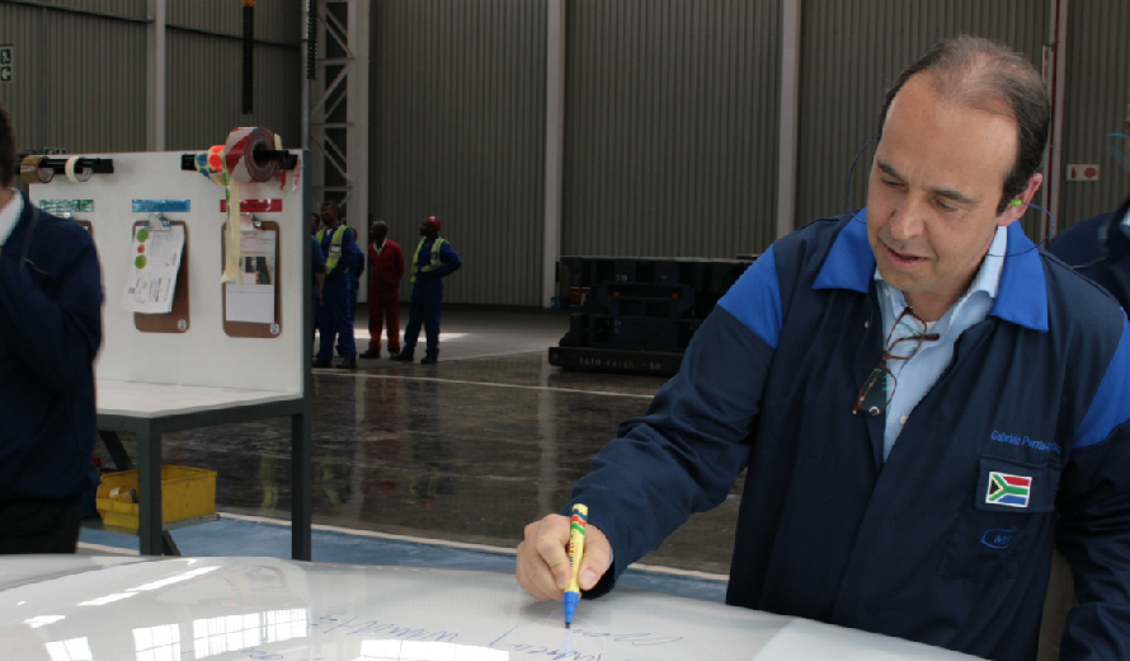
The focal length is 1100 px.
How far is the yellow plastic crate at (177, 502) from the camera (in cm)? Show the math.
Opposite edges: (95, 505), (216, 489)
Real size ~ 40.3 cm
Size in the image = sqrt((216 - 95)**2 + (505 - 489)**2) = 122 px
Distance = focal length * real size / size in the image = 1100 * 40.3 / 122 = 363.4 cm
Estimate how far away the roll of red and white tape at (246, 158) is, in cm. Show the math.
Opposite edges: (251, 126), (251, 182)
Real size ~ 17.8 cm
Size in the image = 182 - 126 = 56 px
Distance = focal length * real size / size in the image = 1100 * 17.8 / 56 = 349.6 cm
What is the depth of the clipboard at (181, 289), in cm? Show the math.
Opposite edges: (172, 221), (171, 333)
Real size ~ 38.2 cm
Size in the image = sqrt((172 - 171)**2 + (333 - 221)**2) = 112 px
Distance = focal length * real size / size in the image = 1100 * 38.2 / 112 = 375.2 cm
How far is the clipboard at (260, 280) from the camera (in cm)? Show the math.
Opposite edges: (262, 221), (264, 338)
Real size ~ 37.9 cm
Size in the image = sqrt((264 - 262)**2 + (338 - 221)**2) = 117 px
Distance = focal length * real size / size in the image = 1100 * 37.9 / 117 = 356.3 cm
